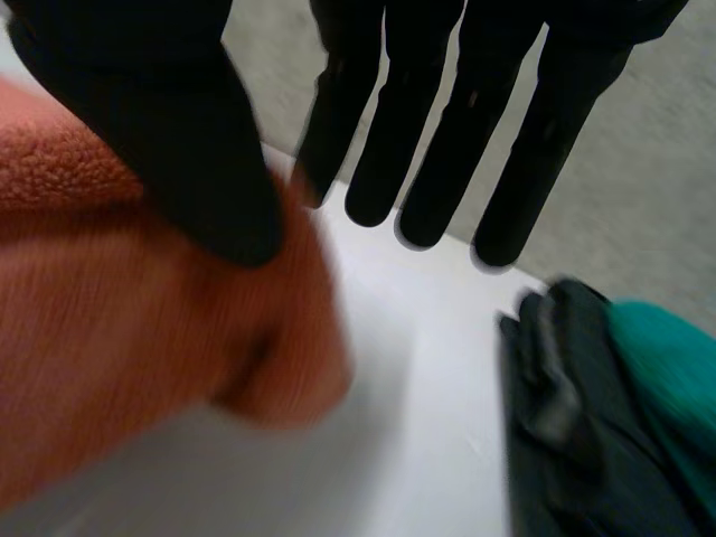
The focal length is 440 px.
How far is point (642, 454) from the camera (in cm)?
19.0
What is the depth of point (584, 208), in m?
0.526
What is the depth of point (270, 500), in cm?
15.7
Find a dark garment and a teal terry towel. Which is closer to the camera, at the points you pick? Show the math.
Dark garment: at (590, 474), depth ≈ 17.9 cm
Teal terry towel: at (667, 355), depth ≈ 23.1 cm
Compare the depths: 17.9 < 23.1
Answer: dark garment
